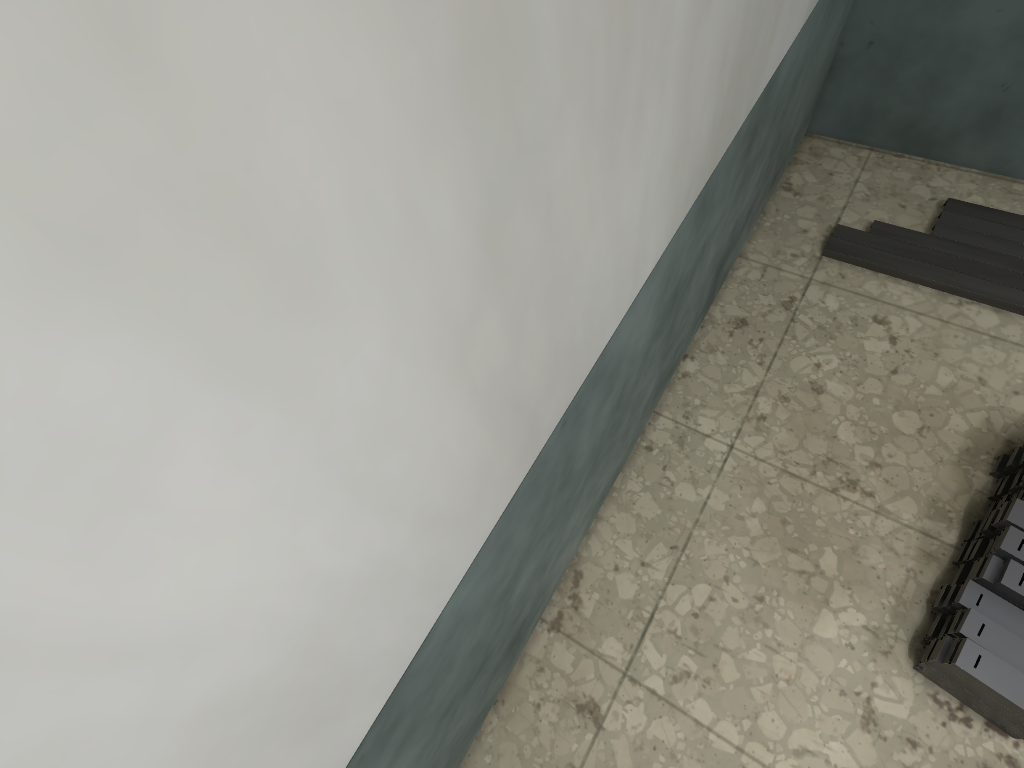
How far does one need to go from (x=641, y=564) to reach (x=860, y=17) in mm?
2664

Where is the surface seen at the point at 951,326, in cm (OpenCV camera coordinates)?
(191.0, -25.0, 233.0)

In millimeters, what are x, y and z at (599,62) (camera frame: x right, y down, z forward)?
(104, -384, 640)

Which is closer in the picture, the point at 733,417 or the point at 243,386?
the point at 243,386

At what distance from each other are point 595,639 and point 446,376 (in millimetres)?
1664

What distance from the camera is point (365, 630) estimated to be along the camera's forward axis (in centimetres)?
73.5

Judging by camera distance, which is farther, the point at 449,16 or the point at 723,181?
the point at 723,181

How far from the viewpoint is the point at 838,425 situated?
219.7 centimetres

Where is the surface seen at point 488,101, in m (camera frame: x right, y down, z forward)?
(-0.022, -0.259, 0.491)

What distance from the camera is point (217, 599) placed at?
17.91 inches

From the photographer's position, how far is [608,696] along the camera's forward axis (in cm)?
186.3

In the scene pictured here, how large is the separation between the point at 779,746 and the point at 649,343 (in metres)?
1.368

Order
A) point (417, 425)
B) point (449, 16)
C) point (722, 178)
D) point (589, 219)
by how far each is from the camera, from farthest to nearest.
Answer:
point (722, 178) > point (589, 219) > point (417, 425) > point (449, 16)

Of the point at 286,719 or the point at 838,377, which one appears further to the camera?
the point at 838,377

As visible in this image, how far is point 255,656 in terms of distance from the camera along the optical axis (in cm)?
53.7

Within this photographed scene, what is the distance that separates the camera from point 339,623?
0.662 meters

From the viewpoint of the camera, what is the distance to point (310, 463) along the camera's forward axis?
486 millimetres

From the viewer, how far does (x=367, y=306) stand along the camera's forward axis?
465mm

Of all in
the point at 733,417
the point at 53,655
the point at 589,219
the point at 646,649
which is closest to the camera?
the point at 53,655

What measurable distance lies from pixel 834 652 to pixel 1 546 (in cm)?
222.0

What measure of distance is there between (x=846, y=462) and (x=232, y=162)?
2.382m

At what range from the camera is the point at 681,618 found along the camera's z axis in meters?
1.945

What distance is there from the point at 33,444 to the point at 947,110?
3.553 metres
